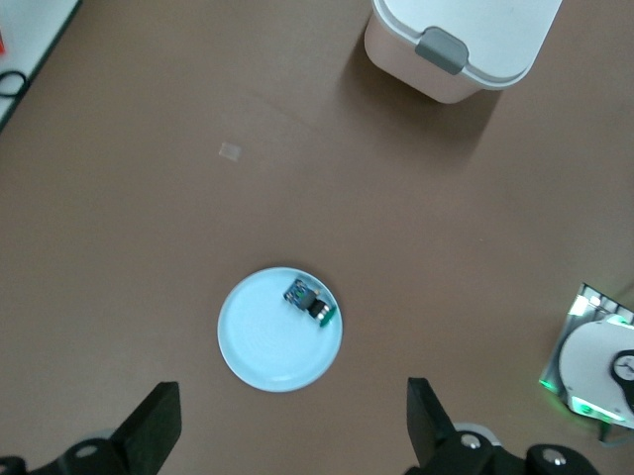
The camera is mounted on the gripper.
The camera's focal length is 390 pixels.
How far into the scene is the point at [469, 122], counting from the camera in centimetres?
64.3
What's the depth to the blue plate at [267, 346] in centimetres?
58.3
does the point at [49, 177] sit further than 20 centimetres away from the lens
yes
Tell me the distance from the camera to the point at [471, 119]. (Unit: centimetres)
64.3
